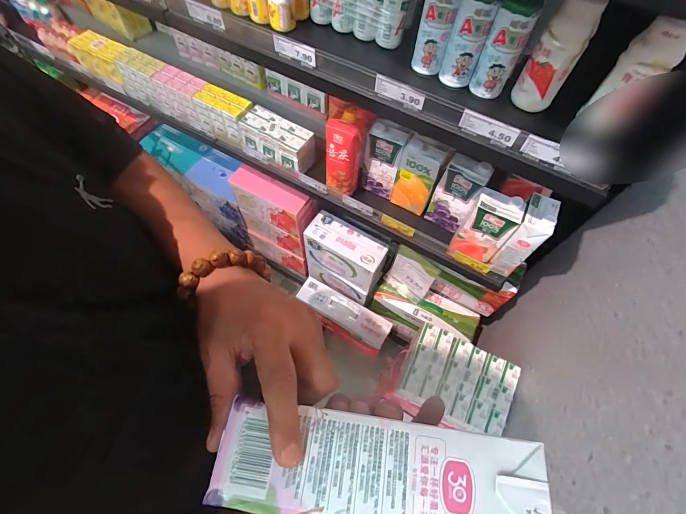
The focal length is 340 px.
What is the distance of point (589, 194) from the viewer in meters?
0.515

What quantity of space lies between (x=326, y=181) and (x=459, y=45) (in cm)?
42.9

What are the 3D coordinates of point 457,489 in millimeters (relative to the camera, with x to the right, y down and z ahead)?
(64, 130, 188)

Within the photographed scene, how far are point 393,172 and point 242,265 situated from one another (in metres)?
0.605

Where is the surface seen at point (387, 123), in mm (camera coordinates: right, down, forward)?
(103, -308, 777)

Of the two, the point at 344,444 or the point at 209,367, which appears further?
the point at 209,367

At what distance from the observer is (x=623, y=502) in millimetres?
417

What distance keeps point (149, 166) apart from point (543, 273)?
1.077 metres

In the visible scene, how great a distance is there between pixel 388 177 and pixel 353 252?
0.986 ft

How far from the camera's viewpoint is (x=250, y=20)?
2.171ft

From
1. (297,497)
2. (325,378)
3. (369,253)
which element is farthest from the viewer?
(369,253)

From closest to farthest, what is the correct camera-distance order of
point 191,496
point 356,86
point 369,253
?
point 191,496 → point 356,86 → point 369,253

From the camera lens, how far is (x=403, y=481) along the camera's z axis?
0.627 feet

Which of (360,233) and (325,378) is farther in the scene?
(360,233)

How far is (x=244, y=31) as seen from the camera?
2.115ft

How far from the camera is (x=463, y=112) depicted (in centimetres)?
53.3

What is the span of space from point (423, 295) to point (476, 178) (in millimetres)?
496

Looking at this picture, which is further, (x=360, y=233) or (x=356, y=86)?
(x=360, y=233)

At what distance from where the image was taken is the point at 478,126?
0.539m

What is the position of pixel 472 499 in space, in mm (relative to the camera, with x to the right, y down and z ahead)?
(72, 134, 186)

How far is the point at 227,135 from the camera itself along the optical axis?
3.091 feet

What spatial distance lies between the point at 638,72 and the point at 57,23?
1486 millimetres

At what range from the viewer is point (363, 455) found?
0.199 metres
